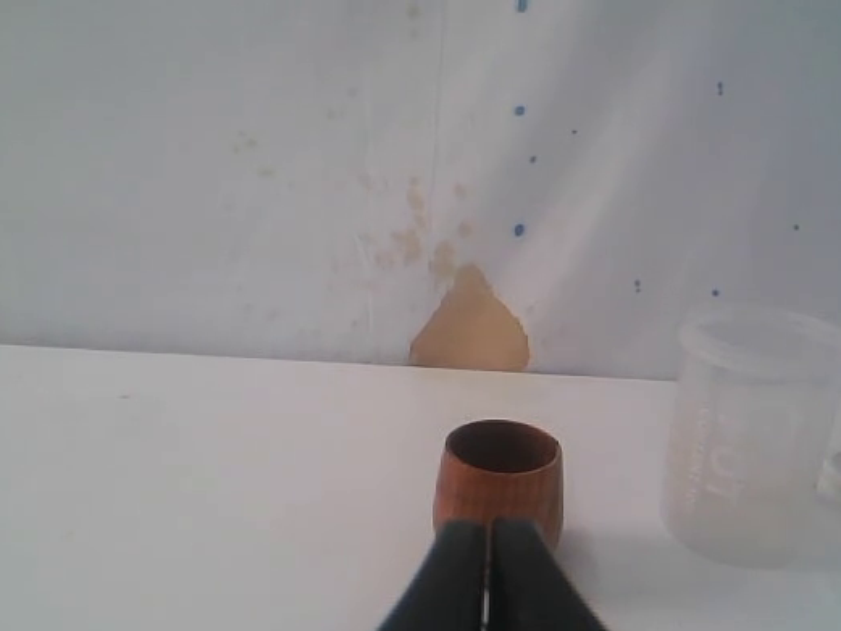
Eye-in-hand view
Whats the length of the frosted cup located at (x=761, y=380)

0.163 m

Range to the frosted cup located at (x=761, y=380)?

0.443 m

